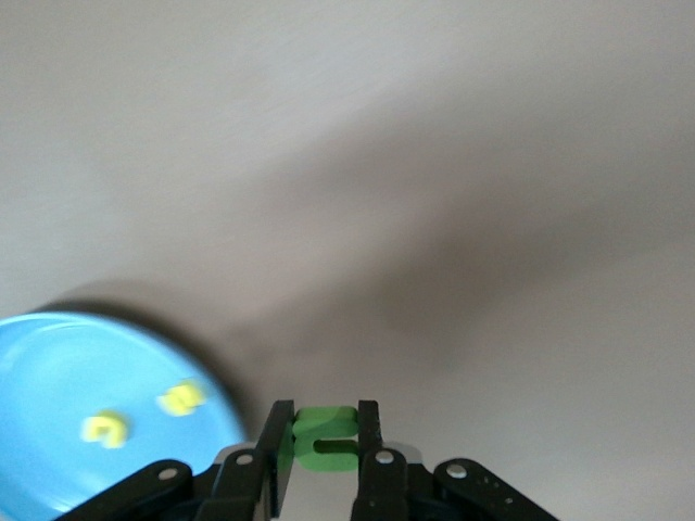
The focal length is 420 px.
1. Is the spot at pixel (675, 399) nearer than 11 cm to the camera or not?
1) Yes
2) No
2
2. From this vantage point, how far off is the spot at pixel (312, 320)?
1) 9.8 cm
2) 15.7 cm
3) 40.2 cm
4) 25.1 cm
4
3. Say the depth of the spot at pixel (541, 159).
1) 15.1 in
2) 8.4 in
2
